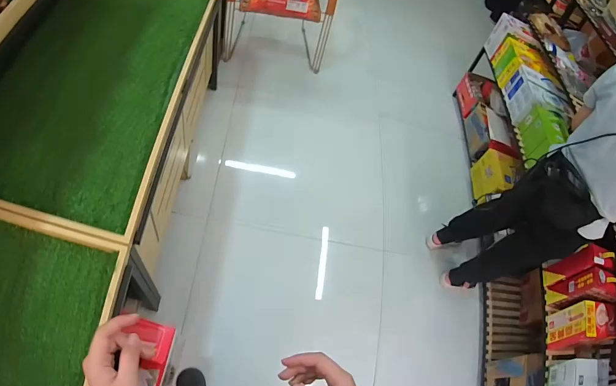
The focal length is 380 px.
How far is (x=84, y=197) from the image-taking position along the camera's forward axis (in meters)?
0.81

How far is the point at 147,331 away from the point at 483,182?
173.1 cm

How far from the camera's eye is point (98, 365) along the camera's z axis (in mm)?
293

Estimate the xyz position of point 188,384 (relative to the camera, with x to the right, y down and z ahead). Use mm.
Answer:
(-403, 703, 1197)

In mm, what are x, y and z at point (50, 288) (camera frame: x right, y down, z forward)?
(-570, 219, 684)

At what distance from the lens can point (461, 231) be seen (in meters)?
1.61

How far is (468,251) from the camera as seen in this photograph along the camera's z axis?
1.88 metres

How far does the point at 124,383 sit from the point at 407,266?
1.58 metres

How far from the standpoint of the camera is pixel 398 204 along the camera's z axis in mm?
1866

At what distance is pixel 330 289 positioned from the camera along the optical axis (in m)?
4.06

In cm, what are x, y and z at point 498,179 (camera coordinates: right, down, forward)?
(102.9, -7.7, 182.1)

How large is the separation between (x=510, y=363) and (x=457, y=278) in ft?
1.55

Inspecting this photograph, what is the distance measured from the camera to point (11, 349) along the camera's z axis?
0.59 m

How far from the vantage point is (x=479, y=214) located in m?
1.36

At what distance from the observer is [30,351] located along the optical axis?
1.990ft
